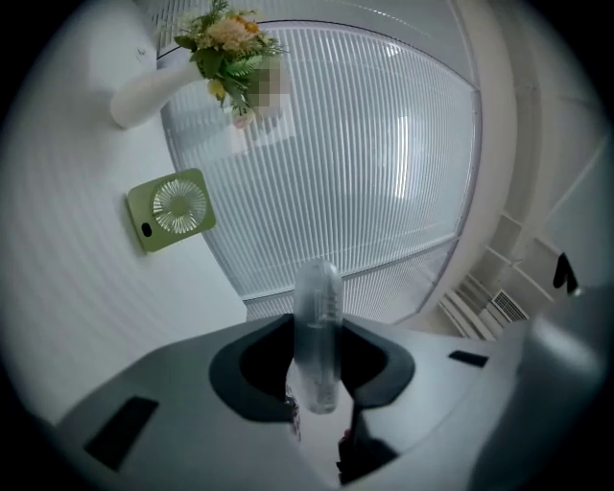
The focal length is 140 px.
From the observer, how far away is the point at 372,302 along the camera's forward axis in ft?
3.276

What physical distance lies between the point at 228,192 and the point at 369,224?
1.866ft

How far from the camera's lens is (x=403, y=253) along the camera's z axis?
770 mm

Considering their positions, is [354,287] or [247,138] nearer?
[247,138]

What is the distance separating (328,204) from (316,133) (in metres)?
0.245

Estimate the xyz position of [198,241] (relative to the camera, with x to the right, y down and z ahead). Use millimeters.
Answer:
(-387, -17, 436)

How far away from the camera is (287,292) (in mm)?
726

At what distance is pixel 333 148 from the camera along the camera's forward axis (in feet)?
1.360

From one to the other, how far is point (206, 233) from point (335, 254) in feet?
1.789

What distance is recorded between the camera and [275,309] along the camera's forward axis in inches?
31.32

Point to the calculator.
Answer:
(318, 287)

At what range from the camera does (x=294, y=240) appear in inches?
22.60

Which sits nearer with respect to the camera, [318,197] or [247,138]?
[247,138]

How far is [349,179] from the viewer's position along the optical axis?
484 mm

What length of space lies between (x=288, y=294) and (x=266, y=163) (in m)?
0.618

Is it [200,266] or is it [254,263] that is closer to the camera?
[200,266]

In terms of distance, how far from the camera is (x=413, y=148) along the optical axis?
448 millimetres

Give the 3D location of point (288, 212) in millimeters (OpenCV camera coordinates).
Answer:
(-73, -120, 507)
